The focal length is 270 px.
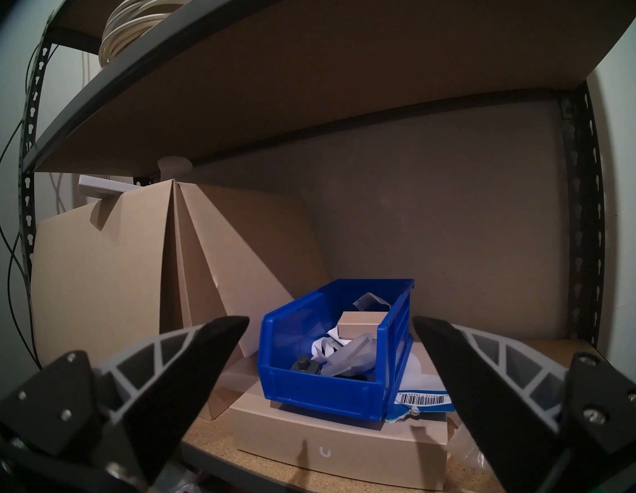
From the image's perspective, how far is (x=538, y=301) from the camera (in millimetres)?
365

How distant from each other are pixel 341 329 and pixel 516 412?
0.779 feet

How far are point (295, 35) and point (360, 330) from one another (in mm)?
277

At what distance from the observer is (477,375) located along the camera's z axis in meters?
0.071

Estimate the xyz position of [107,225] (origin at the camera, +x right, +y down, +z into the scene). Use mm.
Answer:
(-238, -24, 287)

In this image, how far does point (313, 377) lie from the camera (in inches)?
7.70

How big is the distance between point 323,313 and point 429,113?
13.18 inches

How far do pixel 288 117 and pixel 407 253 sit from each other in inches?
11.31

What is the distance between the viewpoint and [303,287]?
379 millimetres

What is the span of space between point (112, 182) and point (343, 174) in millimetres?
339

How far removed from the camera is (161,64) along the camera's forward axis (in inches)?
8.51

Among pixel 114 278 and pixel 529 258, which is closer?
pixel 114 278

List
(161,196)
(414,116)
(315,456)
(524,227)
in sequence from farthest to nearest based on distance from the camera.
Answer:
(414,116)
(524,227)
(161,196)
(315,456)

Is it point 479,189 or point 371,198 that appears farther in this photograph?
point 371,198

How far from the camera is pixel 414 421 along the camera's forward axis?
188 millimetres

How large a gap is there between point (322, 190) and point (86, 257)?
1.205 feet

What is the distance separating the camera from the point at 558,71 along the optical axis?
0.839 ft

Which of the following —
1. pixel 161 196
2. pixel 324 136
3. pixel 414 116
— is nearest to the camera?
pixel 161 196

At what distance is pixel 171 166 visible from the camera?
33.3 centimetres

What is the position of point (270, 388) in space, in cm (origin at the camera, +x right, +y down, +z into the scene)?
(-3.9, 11.4, 21.2)

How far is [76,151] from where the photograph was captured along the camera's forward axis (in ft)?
1.265

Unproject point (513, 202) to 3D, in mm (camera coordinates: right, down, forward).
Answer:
(288, -65, 367)

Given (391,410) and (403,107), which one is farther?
(403,107)
